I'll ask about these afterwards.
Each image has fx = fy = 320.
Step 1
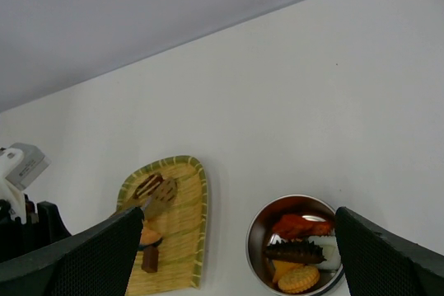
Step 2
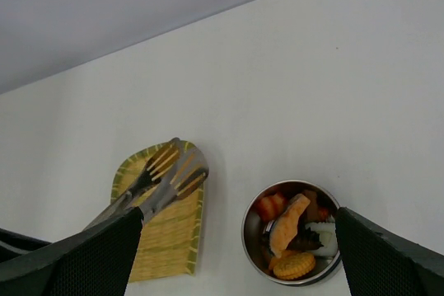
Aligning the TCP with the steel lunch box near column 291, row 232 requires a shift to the right.
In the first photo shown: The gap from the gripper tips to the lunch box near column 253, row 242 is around 26.8 cm.
